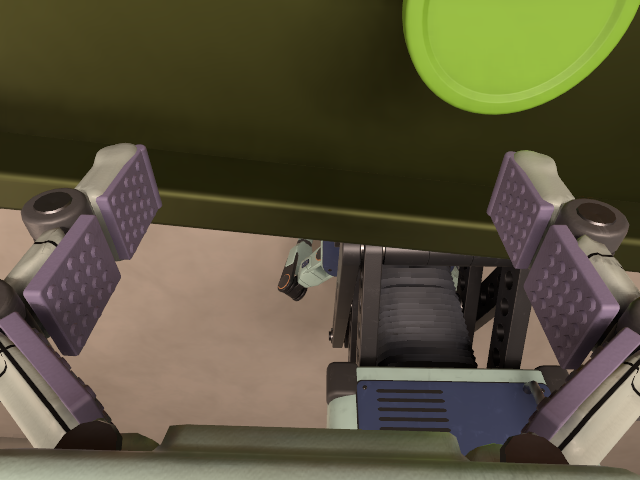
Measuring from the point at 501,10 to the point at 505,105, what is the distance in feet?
0.103

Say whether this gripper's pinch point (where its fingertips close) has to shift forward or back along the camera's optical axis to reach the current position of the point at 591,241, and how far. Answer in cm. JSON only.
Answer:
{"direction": "back", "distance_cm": 3.9}

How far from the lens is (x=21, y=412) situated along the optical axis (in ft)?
0.244

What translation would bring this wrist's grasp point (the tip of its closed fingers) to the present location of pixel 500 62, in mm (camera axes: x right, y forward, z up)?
(59, 7, 39)

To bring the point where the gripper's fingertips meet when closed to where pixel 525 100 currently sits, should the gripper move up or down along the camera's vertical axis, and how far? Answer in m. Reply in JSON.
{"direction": "up", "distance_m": 0.029}

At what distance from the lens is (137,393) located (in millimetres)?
1999

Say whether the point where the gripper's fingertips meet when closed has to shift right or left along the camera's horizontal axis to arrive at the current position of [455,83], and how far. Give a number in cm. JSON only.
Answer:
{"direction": "right", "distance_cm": 4.5}

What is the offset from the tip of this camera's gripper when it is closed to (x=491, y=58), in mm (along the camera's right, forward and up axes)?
(55, 7, 40)

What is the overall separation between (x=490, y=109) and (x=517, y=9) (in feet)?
0.104

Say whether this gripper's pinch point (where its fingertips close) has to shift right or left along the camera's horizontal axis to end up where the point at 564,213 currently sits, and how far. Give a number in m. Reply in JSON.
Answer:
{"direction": "right", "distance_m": 0.058}

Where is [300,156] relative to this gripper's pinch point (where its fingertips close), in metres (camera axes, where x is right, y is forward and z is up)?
(-0.015, 0.168, 0.038)

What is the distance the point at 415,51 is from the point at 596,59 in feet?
0.194

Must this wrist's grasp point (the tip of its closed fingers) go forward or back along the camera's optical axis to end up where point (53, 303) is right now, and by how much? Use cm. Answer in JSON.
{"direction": "back", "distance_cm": 4.7}

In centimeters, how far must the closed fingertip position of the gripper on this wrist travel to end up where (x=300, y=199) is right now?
13.9

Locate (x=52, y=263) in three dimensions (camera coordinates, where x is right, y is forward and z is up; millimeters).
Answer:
(-57, 93, -5)

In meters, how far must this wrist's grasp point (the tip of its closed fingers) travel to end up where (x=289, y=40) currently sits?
0.152

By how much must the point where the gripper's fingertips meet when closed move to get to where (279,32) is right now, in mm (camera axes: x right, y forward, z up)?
(-24, 114, 99)

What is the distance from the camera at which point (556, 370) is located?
20.52 inches

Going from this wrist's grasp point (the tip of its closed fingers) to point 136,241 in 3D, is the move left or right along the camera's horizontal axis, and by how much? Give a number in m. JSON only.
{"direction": "left", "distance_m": 0.055}

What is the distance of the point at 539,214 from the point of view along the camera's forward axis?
0.110 metres
